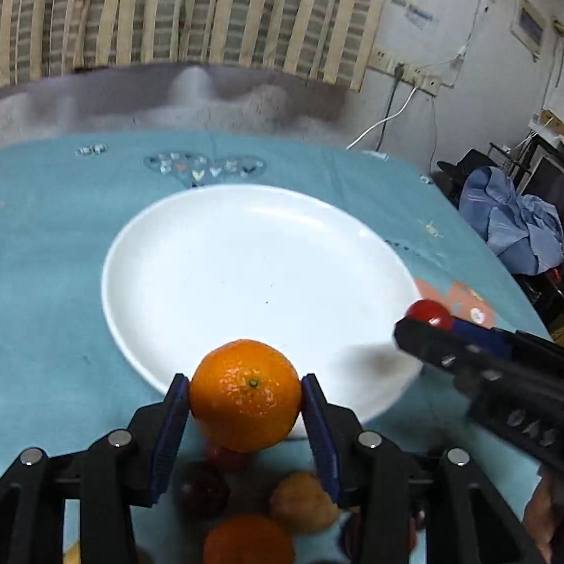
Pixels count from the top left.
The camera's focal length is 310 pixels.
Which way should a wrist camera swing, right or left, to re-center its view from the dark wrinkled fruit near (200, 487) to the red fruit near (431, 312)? Right
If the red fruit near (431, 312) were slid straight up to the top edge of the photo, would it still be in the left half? No
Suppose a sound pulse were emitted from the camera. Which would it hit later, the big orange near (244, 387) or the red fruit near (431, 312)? The red fruit
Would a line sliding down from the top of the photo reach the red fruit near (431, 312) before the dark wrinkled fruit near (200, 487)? Yes
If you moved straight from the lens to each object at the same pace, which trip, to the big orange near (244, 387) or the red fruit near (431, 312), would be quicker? The big orange
